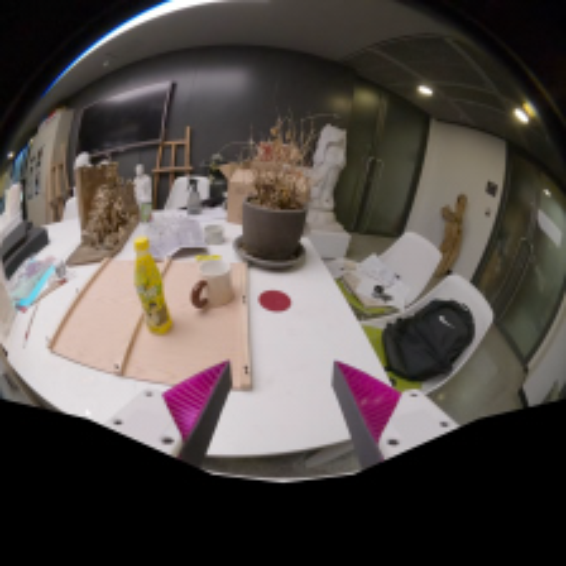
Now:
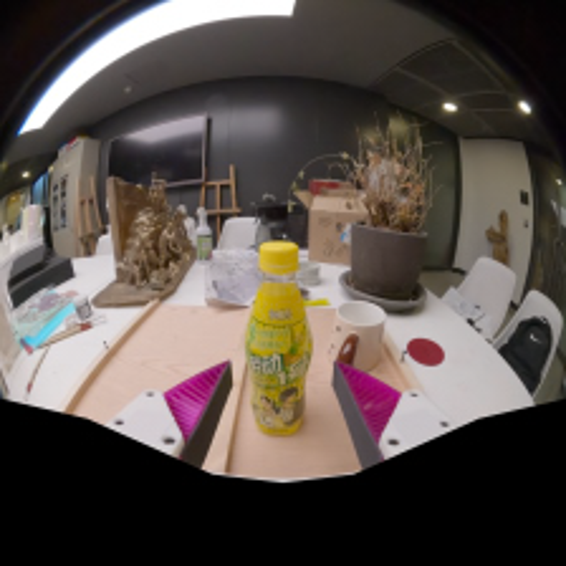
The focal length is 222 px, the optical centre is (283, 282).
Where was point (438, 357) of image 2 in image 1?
[283, 306]
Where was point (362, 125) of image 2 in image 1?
[326, 93]
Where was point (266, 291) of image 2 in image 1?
[136, 258]
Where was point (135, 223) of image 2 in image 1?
[95, 199]
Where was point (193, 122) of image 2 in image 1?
[158, 87]
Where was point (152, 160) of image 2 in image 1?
[118, 123]
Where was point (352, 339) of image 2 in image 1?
[200, 283]
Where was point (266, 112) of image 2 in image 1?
[230, 76]
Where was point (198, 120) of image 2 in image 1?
[163, 85]
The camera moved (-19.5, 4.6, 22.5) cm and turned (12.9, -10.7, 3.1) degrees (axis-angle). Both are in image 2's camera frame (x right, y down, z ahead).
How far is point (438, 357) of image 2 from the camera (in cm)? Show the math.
Match in image 1: (283, 306)
Lens distortion: too large to triangulate
Depth ≈ 34.1 cm
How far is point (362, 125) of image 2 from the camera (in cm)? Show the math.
Match in image 1: (326, 93)
Lens distortion: too large to triangulate
Depth ≈ 213.6 cm
